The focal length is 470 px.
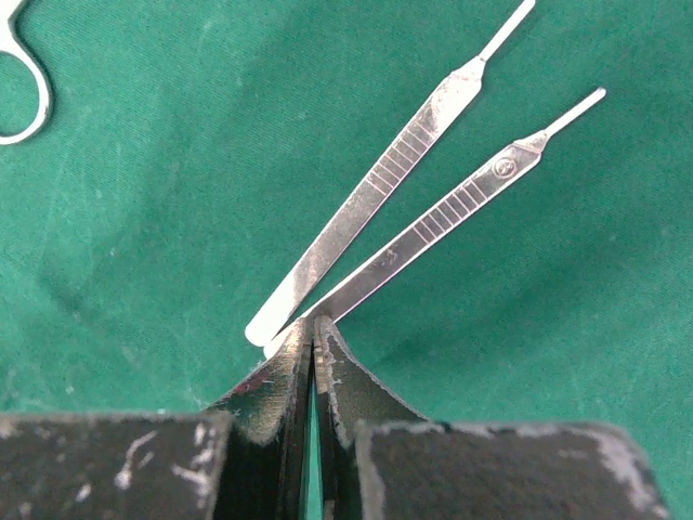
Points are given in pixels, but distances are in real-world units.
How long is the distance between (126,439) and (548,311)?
140 mm

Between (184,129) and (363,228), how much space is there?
0.060 m

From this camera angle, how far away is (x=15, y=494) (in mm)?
29

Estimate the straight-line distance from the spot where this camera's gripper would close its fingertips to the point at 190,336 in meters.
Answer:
0.045

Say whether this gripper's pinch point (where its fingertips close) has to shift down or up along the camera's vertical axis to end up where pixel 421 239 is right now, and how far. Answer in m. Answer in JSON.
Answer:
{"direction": "up", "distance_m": 0.027}

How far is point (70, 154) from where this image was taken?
5.48 inches

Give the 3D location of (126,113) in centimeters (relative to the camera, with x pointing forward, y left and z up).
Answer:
(13.4, 6.5, 4.3)

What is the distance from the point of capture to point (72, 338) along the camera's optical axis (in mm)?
162

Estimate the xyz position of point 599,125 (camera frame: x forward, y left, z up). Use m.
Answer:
(0.129, -0.068, 0.036)

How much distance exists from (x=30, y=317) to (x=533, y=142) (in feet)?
0.571

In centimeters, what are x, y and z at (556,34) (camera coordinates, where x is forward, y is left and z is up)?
(12.2, -5.4, 5.8)

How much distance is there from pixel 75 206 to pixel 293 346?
88 millimetres

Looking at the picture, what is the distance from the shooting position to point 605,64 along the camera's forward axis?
12.3 centimetres

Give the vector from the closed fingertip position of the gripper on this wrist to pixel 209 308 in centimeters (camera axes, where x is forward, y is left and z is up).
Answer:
(0.7, 3.6, 0.5)

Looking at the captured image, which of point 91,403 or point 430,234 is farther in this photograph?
point 91,403

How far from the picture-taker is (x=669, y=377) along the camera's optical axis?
154 millimetres

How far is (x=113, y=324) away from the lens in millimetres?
159

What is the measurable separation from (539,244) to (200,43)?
0.113m

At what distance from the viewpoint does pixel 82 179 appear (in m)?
0.142

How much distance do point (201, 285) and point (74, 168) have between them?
0.053m

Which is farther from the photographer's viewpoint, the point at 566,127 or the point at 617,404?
the point at 617,404

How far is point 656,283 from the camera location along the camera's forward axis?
14.3 cm

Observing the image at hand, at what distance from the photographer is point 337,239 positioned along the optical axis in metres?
0.144

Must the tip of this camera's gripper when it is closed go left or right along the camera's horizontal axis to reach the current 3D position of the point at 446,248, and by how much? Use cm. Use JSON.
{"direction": "right", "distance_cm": 4.1}
